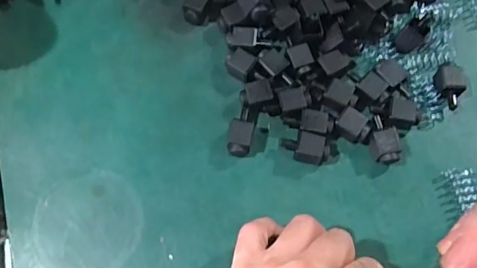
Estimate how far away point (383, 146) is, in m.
0.34
